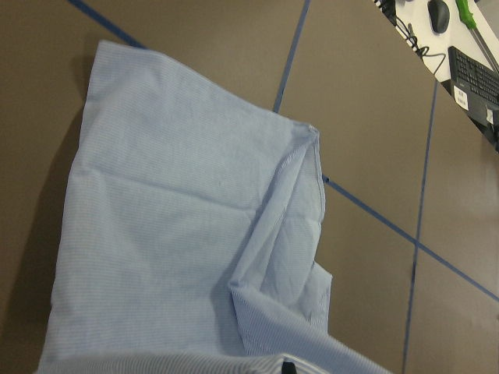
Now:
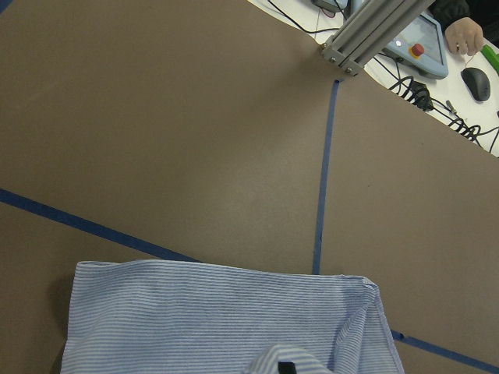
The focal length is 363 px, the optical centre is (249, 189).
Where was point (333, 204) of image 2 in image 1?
[297, 68]
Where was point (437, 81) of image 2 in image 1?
[406, 2]
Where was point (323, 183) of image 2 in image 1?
[293, 49]
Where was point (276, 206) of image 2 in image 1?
[253, 54]
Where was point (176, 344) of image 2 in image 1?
[167, 126]
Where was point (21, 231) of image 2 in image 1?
[52, 6]
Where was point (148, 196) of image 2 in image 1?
[154, 12]
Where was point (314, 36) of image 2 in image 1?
out of view
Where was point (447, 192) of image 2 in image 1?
[387, 89]
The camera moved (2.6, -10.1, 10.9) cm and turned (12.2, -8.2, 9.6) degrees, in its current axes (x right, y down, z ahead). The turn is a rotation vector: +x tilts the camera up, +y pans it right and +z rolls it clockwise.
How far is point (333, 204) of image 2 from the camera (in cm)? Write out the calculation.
Match in image 1: (297, 68)
Lens distortion: small
Corrected for the turn = (297, 68) rotated by (-12.2, 8.2, -9.6) degrees = (333, 137)
Disparity in y = 137 - 204 = -67 px
Pixels from centre = 137 - 189 = -52 px
Depth = (focal length * move down - pixels from centre * move ahead) / disparity = (363 * (-10.1) - (-52) * 10.9) / (-67) = (-3666.3 - (-566.8)) / (-67) = -3099.5 / (-67) = 46.3 cm
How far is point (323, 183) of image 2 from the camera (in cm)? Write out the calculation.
Match in image 1: (293, 49)
Lens distortion: small
Corrected for the turn = (293, 49) rotated by (-12.2, 8.2, -9.6) degrees = (326, 121)
Disparity in y = 121 - 183 = -62 px
Pixels from centre = 121 - 189 = -68 px
Depth = (focal length * move down - pixels from centre * move ahead) / disparity = (363 * (-10.1) - (-68) * 10.9) / (-62) = (-3666.3 - (-741.2)) / (-62) = -2925.1 / (-62) = 47.2 cm
